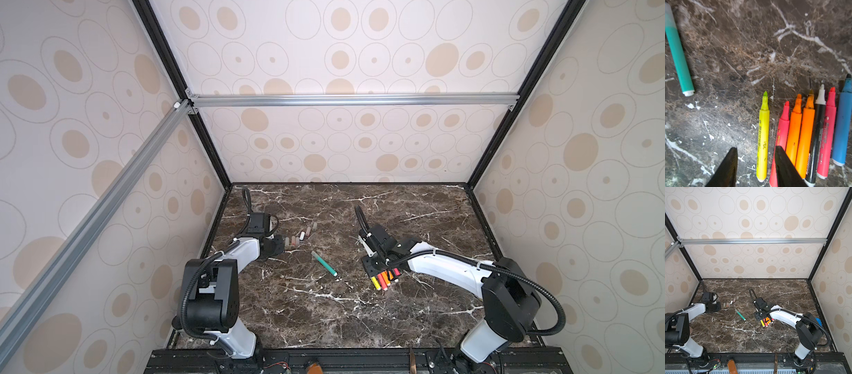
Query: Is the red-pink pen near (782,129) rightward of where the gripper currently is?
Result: Yes
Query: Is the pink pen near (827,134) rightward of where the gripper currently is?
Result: Yes
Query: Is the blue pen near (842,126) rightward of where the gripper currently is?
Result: Yes
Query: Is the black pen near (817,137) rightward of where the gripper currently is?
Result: Yes
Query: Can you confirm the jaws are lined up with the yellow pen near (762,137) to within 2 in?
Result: Yes
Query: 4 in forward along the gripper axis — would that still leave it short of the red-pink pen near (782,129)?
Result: No
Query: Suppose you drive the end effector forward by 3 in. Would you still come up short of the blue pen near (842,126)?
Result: No
